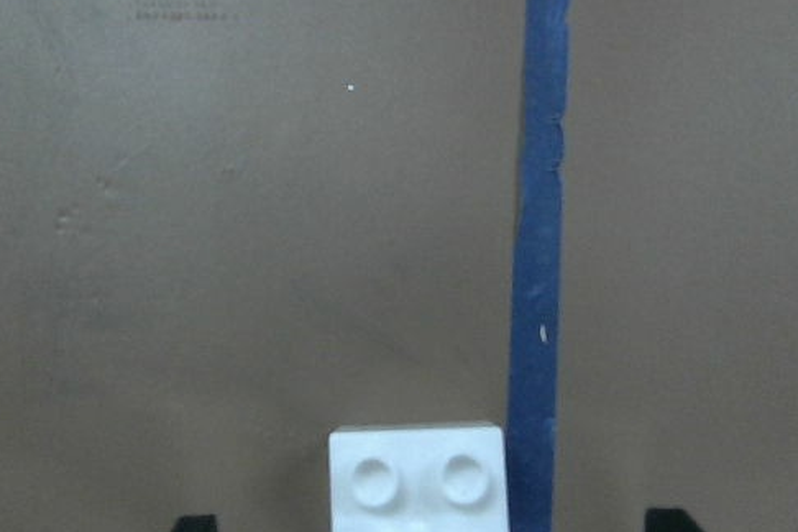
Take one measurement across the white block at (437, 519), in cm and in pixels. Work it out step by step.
Real span: about 3.1 cm
Edges: (333, 523), (507, 517)
Apparent span = sqrt((507 - 333)^2 + (523 - 517)^2) = 174 px
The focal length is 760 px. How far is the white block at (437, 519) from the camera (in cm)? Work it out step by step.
Distance from the camera = focal length * real span / apparent span = 760 * 3.1 / 174 = 13.5 cm
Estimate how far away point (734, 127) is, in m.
0.164
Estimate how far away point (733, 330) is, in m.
0.158
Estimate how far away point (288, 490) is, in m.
0.157
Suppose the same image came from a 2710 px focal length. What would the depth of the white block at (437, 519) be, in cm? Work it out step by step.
Distance from the camera = focal length * real span / apparent span = 2710 * 3.1 / 174 = 48.3 cm
